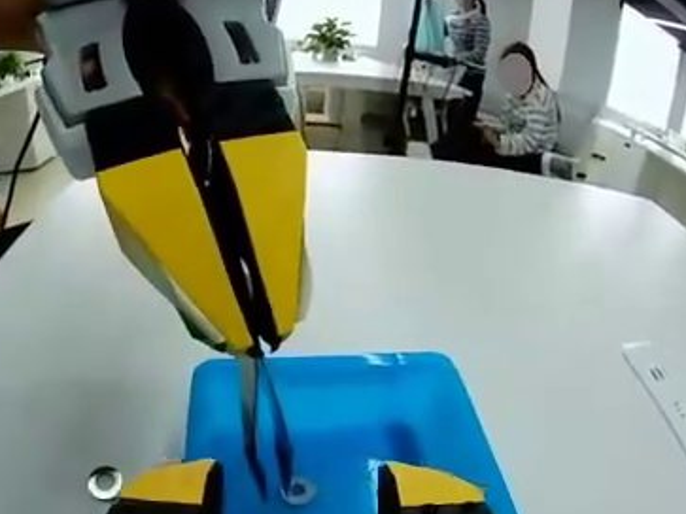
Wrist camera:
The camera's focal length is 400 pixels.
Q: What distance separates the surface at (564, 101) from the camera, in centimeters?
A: 185.5 centimeters from the camera.
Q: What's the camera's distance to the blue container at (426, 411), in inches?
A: The depth is 7.5 inches.
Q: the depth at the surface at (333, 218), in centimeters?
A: Looks like 41.7 centimeters.
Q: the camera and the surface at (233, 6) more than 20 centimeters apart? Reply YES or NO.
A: NO
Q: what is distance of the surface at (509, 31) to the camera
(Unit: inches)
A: Roughly 140.7 inches from the viewpoint.
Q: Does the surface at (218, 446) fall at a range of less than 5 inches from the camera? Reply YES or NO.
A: NO
